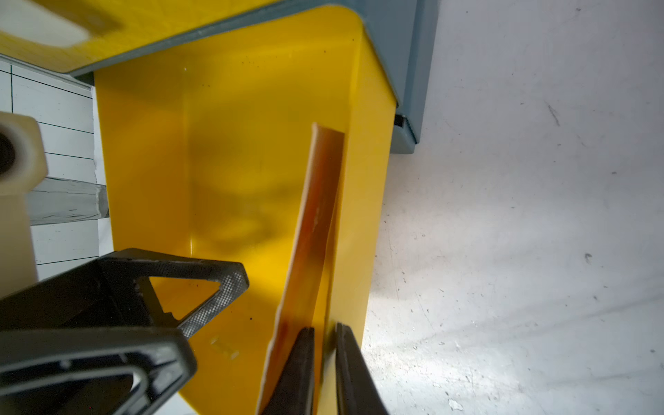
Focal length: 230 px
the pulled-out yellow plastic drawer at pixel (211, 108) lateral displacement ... 9.0 centimeters left.
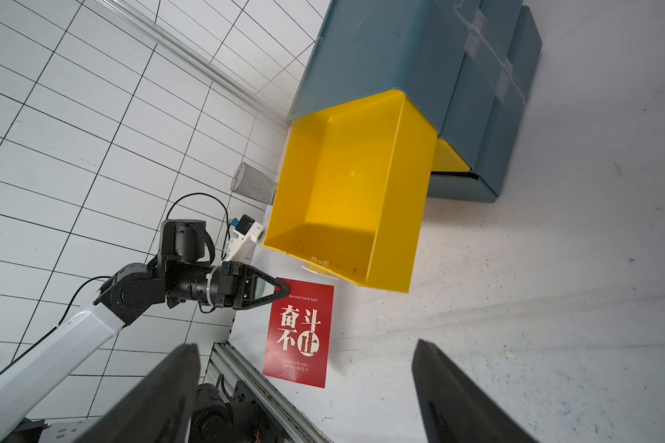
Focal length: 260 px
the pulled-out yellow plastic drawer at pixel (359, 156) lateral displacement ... 6.6 centimeters right.
